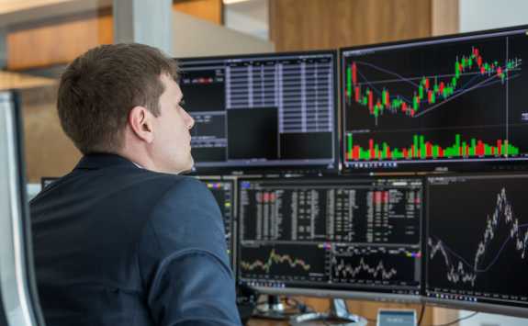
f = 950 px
depth of the spot at (250, 114) = 2.9 m
the spot at (405, 8) depth value = 3.8 m
the monitor stand @ (275, 309) depth estimate = 3.0 m
nearest to cam (the spot at (107, 230)|the spot at (354, 119)) = The spot at (107, 230)
direct distance the monitor stand @ (275, 309)–the spot at (250, 114) = 0.6 m
the computer monitor @ (331, 236) depth from viewpoint = 2.7 m
true distance the spot at (405, 8) to the computer monitor @ (331, 236) = 1.4 m
